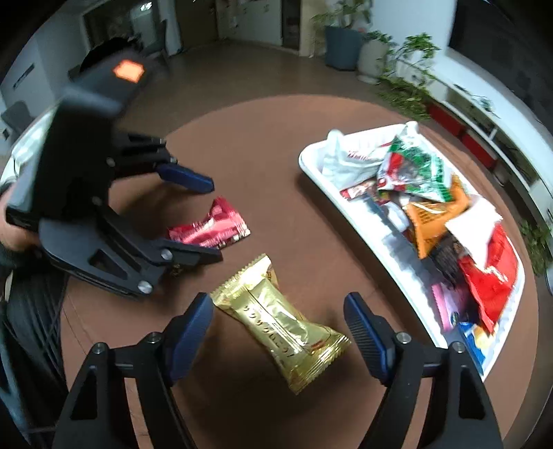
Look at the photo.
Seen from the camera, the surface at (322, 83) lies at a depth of 1.434 meters.
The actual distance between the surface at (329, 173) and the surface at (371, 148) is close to 0.080 meters.
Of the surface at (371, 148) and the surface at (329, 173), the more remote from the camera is the surface at (371, 148).
